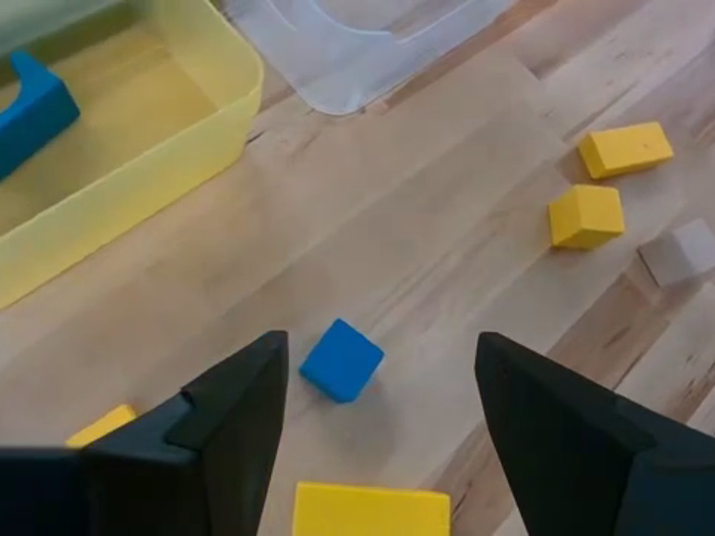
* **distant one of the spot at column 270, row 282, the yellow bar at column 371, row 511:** spot at column 270, row 282
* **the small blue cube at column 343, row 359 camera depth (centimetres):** 23.3
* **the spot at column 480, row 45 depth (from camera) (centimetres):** 35.3
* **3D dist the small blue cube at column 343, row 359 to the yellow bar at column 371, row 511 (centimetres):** 7.3
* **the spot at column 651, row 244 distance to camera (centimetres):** 31.5
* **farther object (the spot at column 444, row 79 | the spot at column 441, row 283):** spot at column 444, row 79
